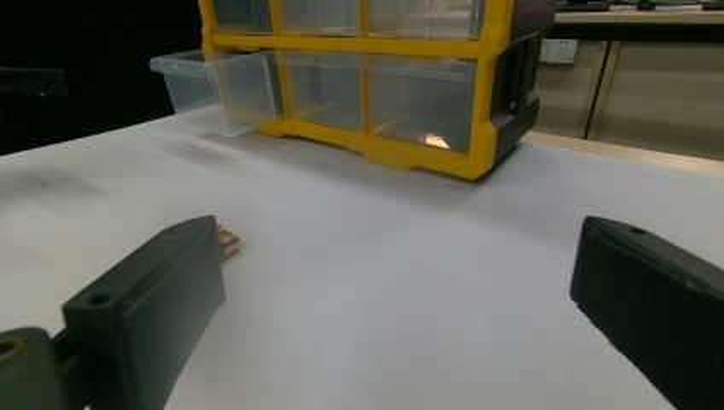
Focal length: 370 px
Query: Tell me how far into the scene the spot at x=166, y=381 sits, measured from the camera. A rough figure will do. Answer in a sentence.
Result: Relative to the camera, the spot at x=166, y=381 sits at a depth of 0.07 meters.
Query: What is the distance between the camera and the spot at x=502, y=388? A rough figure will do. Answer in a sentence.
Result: The camera sees the spot at x=502, y=388 at a depth of 0.16 meters.
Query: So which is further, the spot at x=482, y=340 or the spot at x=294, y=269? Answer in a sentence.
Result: Comparing how far the spot at x=482, y=340 and the spot at x=294, y=269 are from the camera, the farther is the spot at x=294, y=269.
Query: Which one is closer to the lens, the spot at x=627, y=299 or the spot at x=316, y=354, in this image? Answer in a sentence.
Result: Comparing the spot at x=627, y=299 and the spot at x=316, y=354, the smaller distance from the camera belongs to the spot at x=627, y=299.
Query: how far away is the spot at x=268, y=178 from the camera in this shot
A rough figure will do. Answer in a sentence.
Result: The camera sees the spot at x=268, y=178 at a depth of 0.36 meters.
